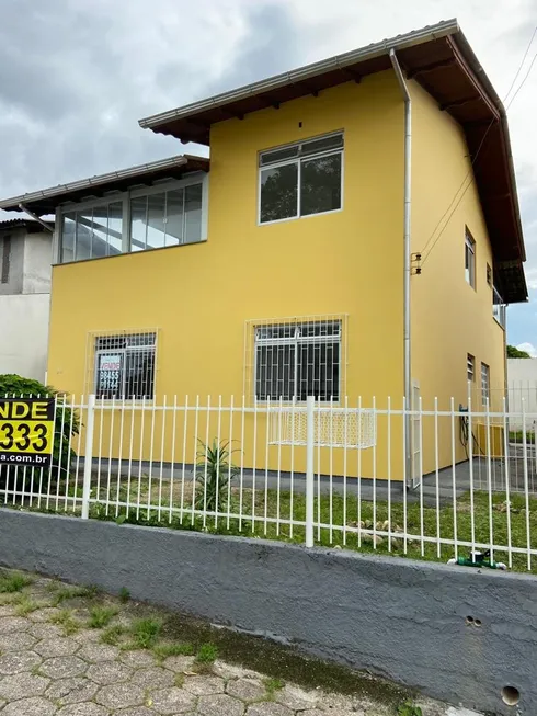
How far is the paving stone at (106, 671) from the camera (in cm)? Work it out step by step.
Edges: (87, 675), (129, 669)
Actual size ~ 25.1 cm
Size in pixels = sqrt((129 - 87)**2 + (675 - 669)**2) = 42 px
Focal length ~ 530 px
Depth = focal length * actual size / size in pixels = 530 * 25.1 / 42 = 316.7 cm
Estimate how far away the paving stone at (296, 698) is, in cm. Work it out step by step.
Edges: (276, 692), (316, 706)
Actual size ~ 23.7 cm
Size in pixels = sqrt((316 - 276)**2 + (706 - 692)**2) = 42 px
Depth = focal length * actual size / size in pixels = 530 * 23.7 / 42 = 299.1 cm
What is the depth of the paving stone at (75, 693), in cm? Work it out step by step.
Edges: (46, 694), (98, 686)
Actual size ~ 28.9 cm
Size in pixels = sqrt((98 - 46)**2 + (694 - 686)**2) = 53 px
Depth = focal length * actual size / size in pixels = 530 * 28.9 / 53 = 289.0 cm
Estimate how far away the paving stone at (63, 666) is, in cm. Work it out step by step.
Edges: (38, 670), (87, 664)
Actual size ~ 29.4 cm
Size in pixels = sqrt((87 - 38)**2 + (670 - 664)**2) = 49 px
Depth = focal length * actual size / size in pixels = 530 * 29.4 / 49 = 318.0 cm
